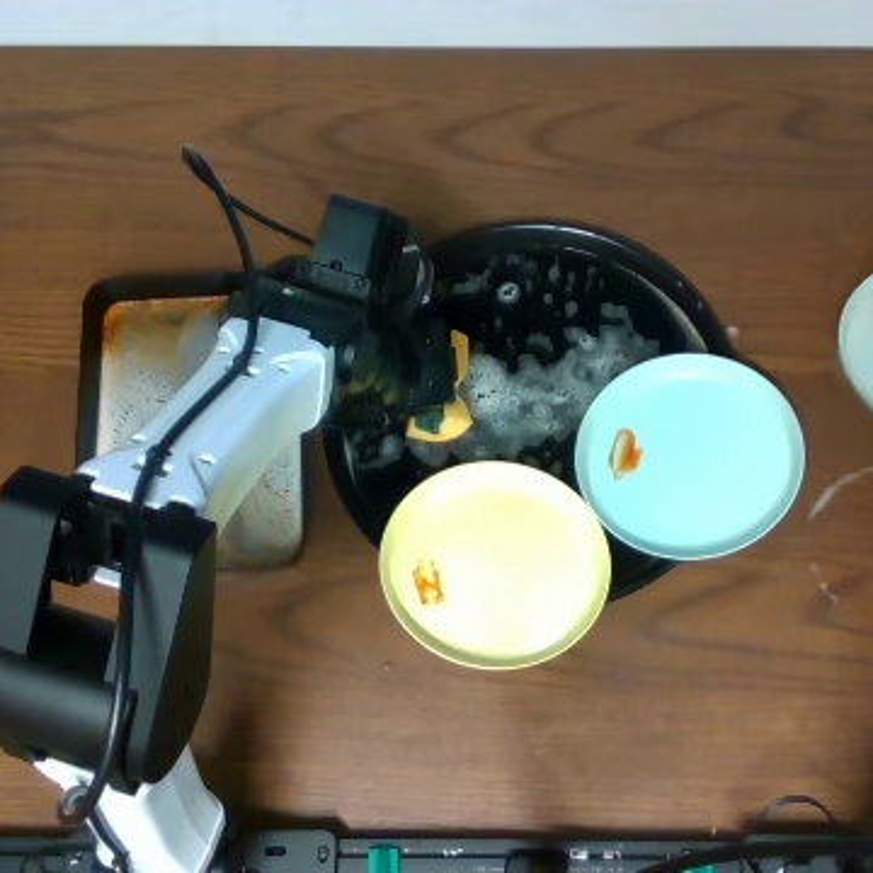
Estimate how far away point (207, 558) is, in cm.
47.9
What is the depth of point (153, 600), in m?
0.463
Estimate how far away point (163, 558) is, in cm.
46.1
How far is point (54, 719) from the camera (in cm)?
47.6
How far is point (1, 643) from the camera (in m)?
0.476
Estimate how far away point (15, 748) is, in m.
0.503
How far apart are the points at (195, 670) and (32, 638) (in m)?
0.072
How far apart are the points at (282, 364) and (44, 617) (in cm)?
18.1
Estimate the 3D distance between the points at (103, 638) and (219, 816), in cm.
25.7
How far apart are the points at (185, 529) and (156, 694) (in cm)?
7.0
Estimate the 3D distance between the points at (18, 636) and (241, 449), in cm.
13.5
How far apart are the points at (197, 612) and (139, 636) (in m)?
0.030
